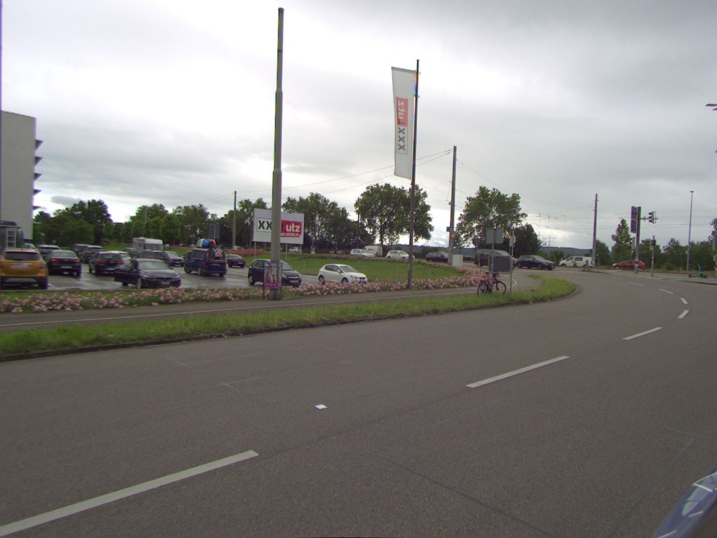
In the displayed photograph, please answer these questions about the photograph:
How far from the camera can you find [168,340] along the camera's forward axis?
858cm

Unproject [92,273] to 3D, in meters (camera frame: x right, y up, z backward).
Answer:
(-17.34, -0.29, -28.64)

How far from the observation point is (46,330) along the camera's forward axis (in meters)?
8.40

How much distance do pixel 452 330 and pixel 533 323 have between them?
2.95m

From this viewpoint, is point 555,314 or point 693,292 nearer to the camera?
point 555,314

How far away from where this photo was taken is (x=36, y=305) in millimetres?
11243

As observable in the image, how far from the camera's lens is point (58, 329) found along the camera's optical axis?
8113 millimetres

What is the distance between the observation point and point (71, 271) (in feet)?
88.2

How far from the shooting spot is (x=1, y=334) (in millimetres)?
7938

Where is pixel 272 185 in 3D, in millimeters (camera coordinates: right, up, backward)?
(-3002, 2788, -15383)

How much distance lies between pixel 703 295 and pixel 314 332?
2076 centimetres

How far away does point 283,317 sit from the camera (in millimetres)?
10867

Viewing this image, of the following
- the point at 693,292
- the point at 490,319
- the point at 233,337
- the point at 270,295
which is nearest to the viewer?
the point at 233,337

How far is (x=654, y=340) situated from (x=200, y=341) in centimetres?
914

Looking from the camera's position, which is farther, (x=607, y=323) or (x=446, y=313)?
(x=446, y=313)

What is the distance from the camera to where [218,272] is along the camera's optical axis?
33064mm

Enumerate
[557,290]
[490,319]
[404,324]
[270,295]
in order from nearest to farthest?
[404,324], [490,319], [270,295], [557,290]

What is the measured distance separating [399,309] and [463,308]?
3.00 meters

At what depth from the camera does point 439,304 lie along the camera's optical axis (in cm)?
1489

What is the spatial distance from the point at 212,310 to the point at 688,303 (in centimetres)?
1782

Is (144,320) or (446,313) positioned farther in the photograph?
(446,313)

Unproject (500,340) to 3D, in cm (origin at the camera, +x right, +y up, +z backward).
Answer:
(283, -138, -898)

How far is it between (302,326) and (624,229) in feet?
257
